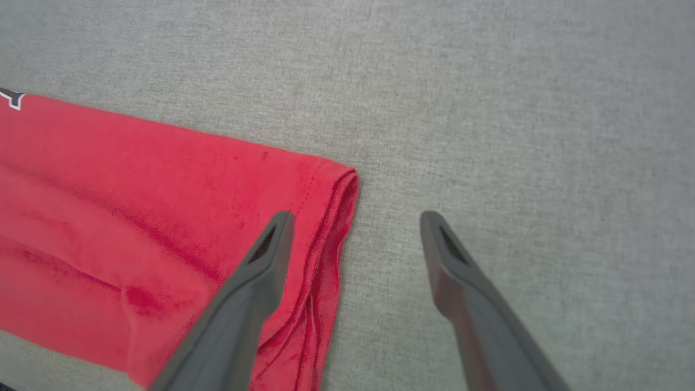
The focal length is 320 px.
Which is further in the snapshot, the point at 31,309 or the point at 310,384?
the point at 31,309

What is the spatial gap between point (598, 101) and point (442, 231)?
5.13 inches

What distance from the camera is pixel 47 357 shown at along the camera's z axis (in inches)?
7.43

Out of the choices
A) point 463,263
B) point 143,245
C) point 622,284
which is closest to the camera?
point 463,263

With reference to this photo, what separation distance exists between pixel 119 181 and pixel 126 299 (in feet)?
0.218

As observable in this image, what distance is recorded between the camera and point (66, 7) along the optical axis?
23.9 cm

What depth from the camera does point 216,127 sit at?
0.604ft

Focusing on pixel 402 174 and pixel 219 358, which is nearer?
pixel 219 358

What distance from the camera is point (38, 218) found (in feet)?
0.603

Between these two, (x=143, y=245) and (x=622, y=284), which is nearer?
(x=622, y=284)

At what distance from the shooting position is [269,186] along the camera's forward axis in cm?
16.6

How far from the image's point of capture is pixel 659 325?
13.2cm

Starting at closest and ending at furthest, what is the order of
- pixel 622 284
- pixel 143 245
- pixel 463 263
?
1. pixel 463 263
2. pixel 622 284
3. pixel 143 245

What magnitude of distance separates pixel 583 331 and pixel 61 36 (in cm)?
37.0

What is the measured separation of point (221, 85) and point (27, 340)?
0.190m

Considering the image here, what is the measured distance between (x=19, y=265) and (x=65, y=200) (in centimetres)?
5.1

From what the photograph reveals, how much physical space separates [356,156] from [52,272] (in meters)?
0.188

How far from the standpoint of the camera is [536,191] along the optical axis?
15.1 centimetres

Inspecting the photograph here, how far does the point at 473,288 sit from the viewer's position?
77mm

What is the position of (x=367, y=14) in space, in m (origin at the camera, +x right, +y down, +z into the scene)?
(0.012, -0.107, 0.190)

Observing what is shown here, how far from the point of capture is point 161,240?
0.174 m

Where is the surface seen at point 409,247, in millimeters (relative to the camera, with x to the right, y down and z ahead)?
(30, 25, 154)

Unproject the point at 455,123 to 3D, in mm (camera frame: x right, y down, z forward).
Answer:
(56, -37, 165)
